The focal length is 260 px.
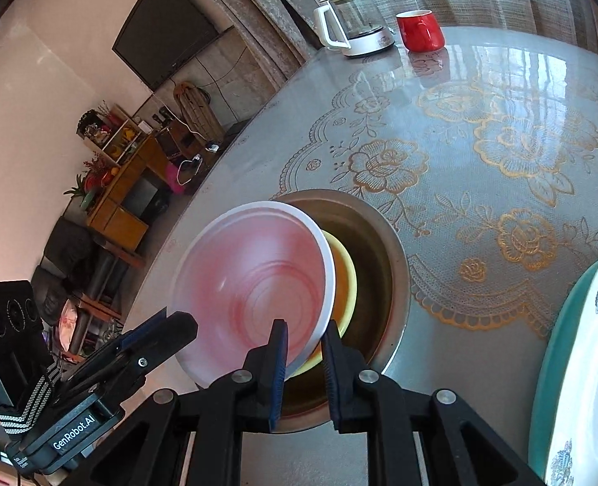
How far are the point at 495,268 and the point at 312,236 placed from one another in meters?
0.137

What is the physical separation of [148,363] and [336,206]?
158mm

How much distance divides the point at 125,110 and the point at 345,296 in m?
3.060

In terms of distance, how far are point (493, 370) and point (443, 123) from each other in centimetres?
26.3

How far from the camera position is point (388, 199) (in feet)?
0.743

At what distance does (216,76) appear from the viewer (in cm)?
132.0

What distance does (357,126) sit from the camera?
31.3cm

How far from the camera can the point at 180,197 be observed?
243.4 centimetres

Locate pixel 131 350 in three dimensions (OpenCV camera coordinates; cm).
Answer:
(-9.2, 5.7, 10.9)

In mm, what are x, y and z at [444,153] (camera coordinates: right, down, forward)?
(149, -94, 221)

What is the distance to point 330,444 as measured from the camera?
13.7cm

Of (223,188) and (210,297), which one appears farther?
(223,188)

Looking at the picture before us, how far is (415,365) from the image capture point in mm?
143

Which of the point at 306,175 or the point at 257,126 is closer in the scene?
the point at 306,175

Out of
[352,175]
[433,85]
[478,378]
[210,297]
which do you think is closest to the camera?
[478,378]

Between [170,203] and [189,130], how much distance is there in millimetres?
1043

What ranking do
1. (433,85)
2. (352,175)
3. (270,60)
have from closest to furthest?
1. (352,175)
2. (433,85)
3. (270,60)

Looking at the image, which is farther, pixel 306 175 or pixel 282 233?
pixel 306 175

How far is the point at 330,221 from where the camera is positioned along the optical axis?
19.0 cm

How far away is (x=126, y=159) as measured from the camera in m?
2.177

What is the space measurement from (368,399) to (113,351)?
17.6 centimetres

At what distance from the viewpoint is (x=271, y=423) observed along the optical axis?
61 mm

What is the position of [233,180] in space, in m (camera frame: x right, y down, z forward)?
(-0.104, -0.100, 0.392)
